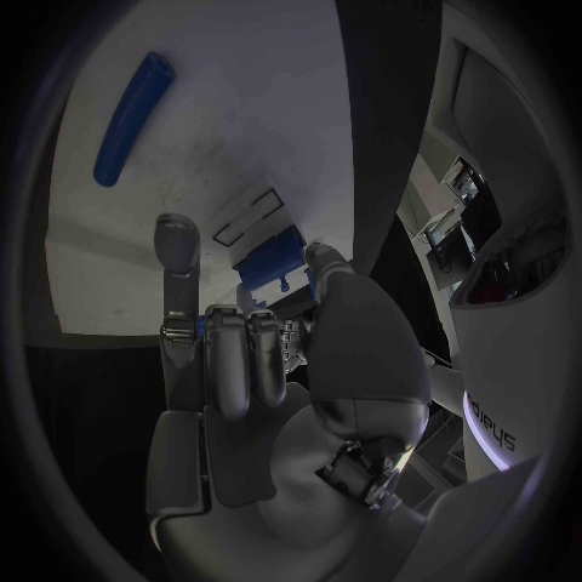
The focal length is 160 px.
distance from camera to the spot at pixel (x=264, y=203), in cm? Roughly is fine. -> 11 cm
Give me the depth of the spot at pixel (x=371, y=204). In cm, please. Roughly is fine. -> 18 cm
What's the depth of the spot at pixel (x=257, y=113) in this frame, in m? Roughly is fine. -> 0.06 m
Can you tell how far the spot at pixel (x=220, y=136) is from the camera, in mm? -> 66 mm
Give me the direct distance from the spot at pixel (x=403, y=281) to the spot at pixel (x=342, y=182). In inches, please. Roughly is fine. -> 51 in
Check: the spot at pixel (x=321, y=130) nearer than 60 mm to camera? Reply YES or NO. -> NO
